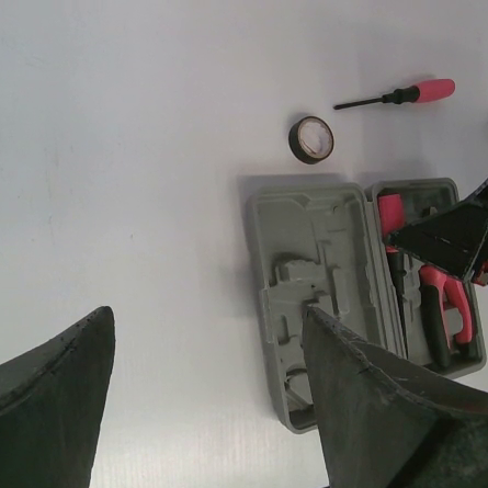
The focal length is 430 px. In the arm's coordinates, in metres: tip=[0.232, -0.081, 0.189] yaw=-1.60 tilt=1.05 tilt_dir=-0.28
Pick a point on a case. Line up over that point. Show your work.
Case: pixel (316, 246)
Spot straight below the gripper: (113, 318)
Offset right in the image ≈ 0.180 m
Offset up in the image ≈ 0.062 m
Image right, in the arm's axes = (cos(yaw), sin(yaw)) = (cos(-1.60), sin(-1.60)) = (-0.029, -1.000)
Image up, in the arm's axes = (-sin(yaw), cos(yaw)) = (1.000, -0.029)
Move = offset right × image right + offset up × image up = 0.180 × (-0.029, -1.000) + 0.062 × (1.000, -0.029) = (0.057, -0.182) m
New position = tip + move = (0.232, -0.081) + (0.057, -0.182) = (0.289, -0.263) m
Length of the move = √(0.057² + (-0.182)²) = 0.191 m
Lined up already (within 0.02 m)? 0.191 ≥ 0.02, so no
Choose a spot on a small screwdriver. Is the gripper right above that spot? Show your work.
Small screwdriver: pixel (433, 90)
Spot straight below the gripper: (113, 318)
Offset right in the image ≈ 0.328 m
Offset up in the image ≈ 0.237 m
Image right, in the arm's axes = (cos(yaw), sin(yaw)) = (cos(-1.60), sin(-1.60)) = (-0.029, -1.000)
Image up, in the arm's axes = (-sin(yaw), cos(yaw)) = (1.000, -0.029)
Move = offset right × image right + offset up × image up = 0.328 × (-0.029, -1.000) + 0.237 × (1.000, -0.029) = (0.227, -0.335) m
New position = tip + move = (0.232, -0.081) + (0.227, -0.335) = (0.459, -0.416) m
Length of the move = √(0.227² + (-0.335)²) = 0.405 m
Lined up (within 0.02 m)? 0.405 ≥ 0.02, so no
